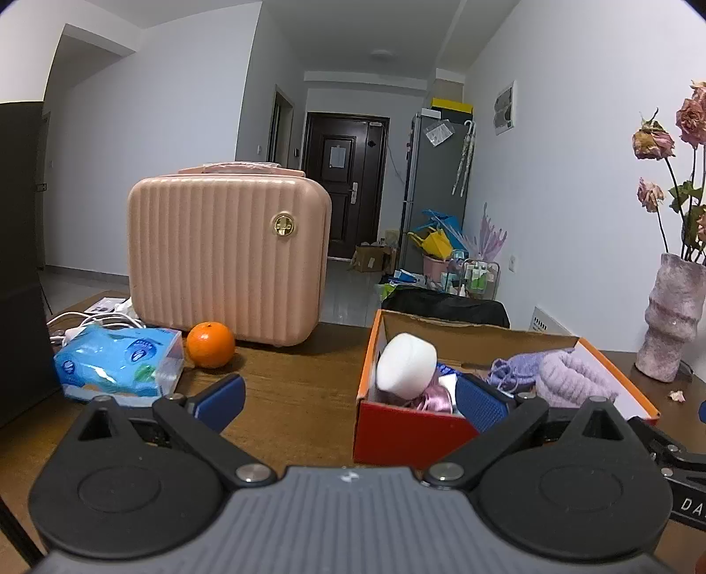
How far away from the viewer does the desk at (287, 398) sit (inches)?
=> 14.1
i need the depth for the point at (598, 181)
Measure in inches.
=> 37.5
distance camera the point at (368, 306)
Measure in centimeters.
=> 311.9
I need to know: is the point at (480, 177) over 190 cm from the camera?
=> yes
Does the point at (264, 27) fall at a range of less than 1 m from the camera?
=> no
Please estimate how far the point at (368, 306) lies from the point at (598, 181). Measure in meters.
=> 2.368
